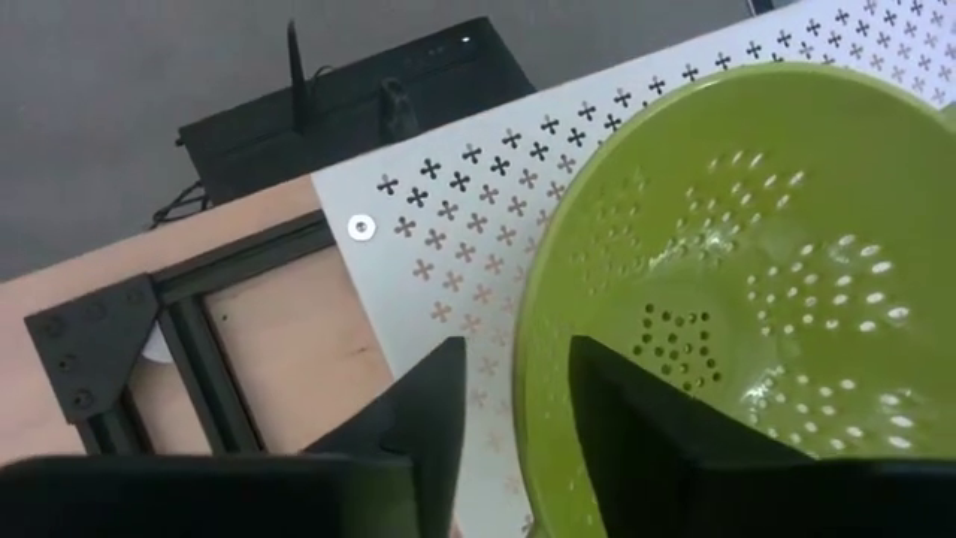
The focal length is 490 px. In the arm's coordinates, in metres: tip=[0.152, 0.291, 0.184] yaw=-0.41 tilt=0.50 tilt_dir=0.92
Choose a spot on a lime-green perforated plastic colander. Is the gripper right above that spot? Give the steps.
Lime-green perforated plastic colander: at (749, 251)
Spot straight below the gripper: (491, 353)
Offset right in the picture ≈ 0.084 m
Offset up in the picture ≈ 0.033 m
Picture right, in the arm's axes = (cos(yaw), sin(yaw)) = (cos(-0.41), sin(-0.41)) = (0.917, -0.399)
Picture up, in the arm's axes = (-sin(yaw), cos(yaw)) = (0.399, 0.917)
Move = offset right * picture right + offset up * picture up = 0.084 * (0.917, -0.399) + 0.033 * (0.399, 0.917) = (0.090, -0.003) m
New position = tip + move = (0.152, 0.291) + (0.090, -0.003) = (0.242, 0.288) m
Distance to move = sqrt(0.090^2 + (-0.003)^2) = 0.090 m
Lined up (within 0.02 m)? 0.090 >= 0.02, so no
